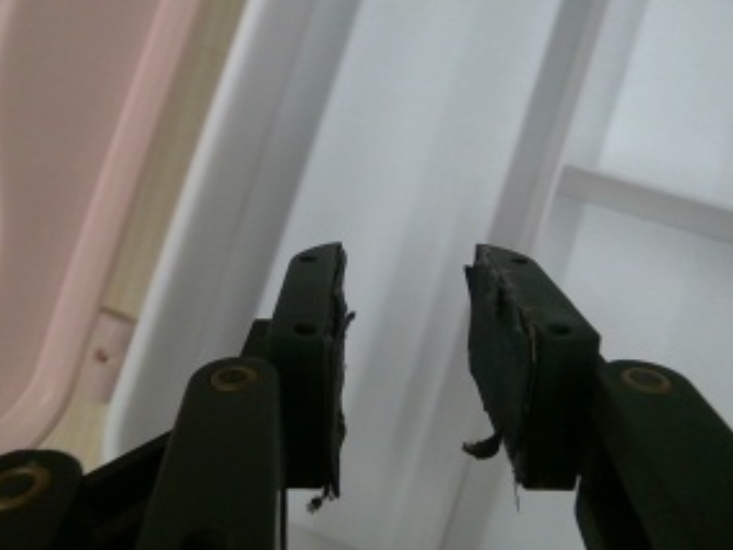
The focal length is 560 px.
Estimate the true distance between the white tray near (435, 122) and the spot at (407, 32). I need it in m.
=> 0.027
For this image, determine the depth of the spot at (325, 206). I need it in m.
=> 0.153
Distance of the spot at (407, 32) from the lens, in m?
=> 0.153
What's the distance to the white tray near (435, 122) from the camera position, in m?
=> 0.151
the depth at the spot at (525, 1), in m?
=> 0.149
i need the depth for the spot at (631, 152)
I need it in m.
=> 0.143
